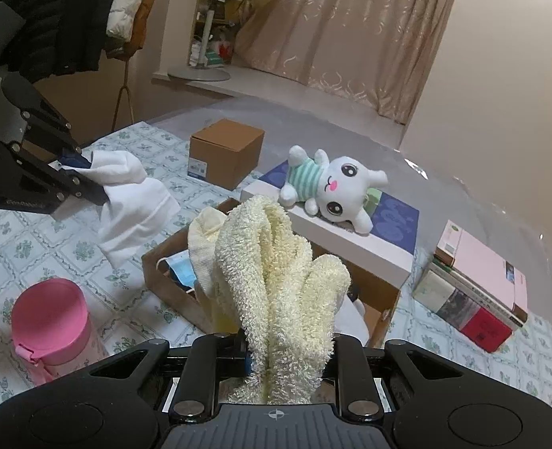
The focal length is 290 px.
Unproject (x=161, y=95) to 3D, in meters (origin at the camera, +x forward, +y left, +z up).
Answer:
(1.628, 0.703, 0.807)

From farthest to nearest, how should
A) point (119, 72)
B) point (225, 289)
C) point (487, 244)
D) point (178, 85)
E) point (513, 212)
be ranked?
point (178, 85)
point (119, 72)
point (513, 212)
point (487, 244)
point (225, 289)

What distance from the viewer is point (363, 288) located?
18.59 inches

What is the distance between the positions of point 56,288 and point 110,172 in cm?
13.5

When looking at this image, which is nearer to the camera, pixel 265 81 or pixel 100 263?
pixel 100 263

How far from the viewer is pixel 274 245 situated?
116 millimetres

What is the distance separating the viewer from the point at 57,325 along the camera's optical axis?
0.209 m

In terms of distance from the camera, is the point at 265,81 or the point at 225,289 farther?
the point at 265,81

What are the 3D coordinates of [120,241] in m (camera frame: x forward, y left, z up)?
(0.245, 0.141, -0.013)

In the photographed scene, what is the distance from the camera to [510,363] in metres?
0.418

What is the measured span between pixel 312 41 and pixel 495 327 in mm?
2025

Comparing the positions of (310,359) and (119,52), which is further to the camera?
(119,52)

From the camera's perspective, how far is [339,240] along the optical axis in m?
0.528

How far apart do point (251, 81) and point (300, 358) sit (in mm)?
1932

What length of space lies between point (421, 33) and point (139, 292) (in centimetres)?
196.9

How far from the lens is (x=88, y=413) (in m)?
0.044

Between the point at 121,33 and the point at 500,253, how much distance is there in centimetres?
155.6

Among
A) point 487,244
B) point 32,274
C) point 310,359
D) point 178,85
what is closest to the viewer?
point 310,359

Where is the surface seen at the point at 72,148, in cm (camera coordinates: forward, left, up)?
(20.2, 17.0, 6.8)

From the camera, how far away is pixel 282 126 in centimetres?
107.2

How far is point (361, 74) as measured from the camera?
5.893 ft

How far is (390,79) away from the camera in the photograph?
168.2 centimetres

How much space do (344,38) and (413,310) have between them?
6.183 feet
